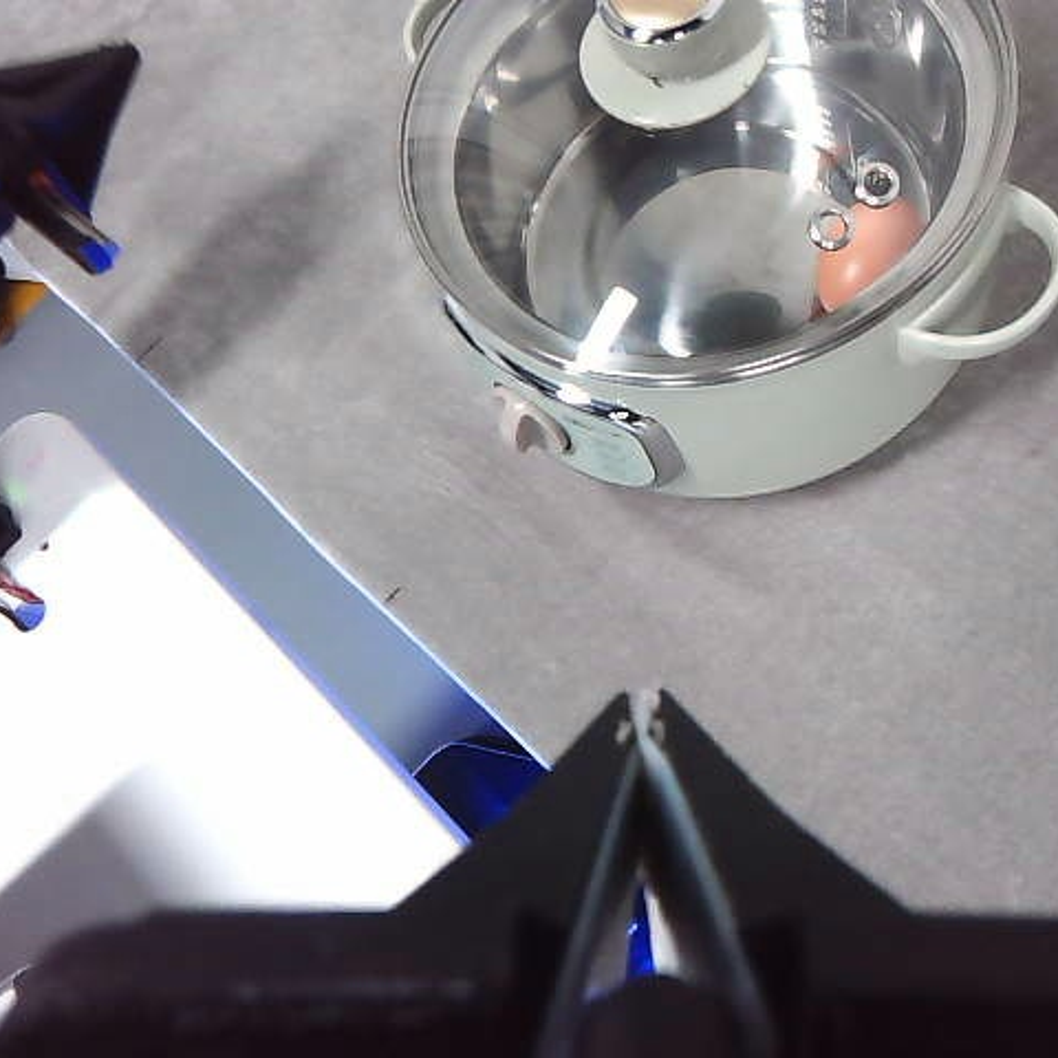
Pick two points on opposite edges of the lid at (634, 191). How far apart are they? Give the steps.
True size: about 23.5 cm
Edges: (404, 191), (995, 191)
Apparent size = 995 - 404 = 591 px
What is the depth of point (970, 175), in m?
0.361
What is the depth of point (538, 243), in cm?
50.1
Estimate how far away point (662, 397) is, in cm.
36.5
